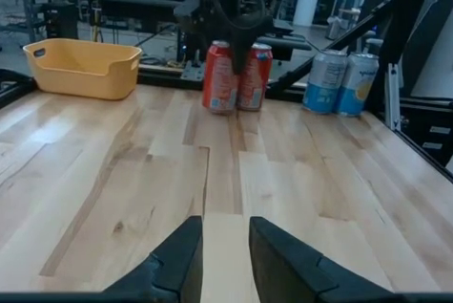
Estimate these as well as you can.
**To shift a digital zoom from framing the silver soda can near x=362, y=67 to framing the red can near x=255, y=75, which horizontal direction must the view pan in the image, right or left?**
Left

**In this frame rotated by 180 degrees, is the red can near x=255, y=75 to the left or right of the bluish can near x=328, y=68?**
Right

**A card covers exactly one half of the image, left or right. Which half must it be if the silver soda can near x=362, y=67 is hidden?**
Right

